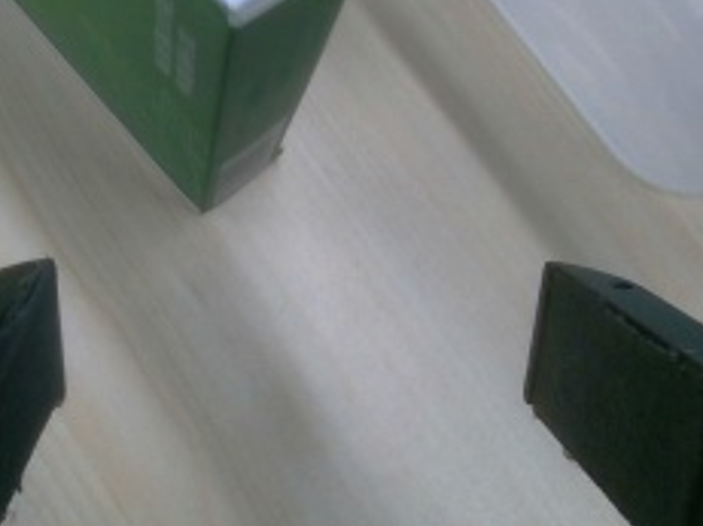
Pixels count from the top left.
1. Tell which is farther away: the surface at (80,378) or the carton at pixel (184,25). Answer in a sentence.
My answer is the surface at (80,378).
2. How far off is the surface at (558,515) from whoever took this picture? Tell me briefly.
181 mm from the camera.
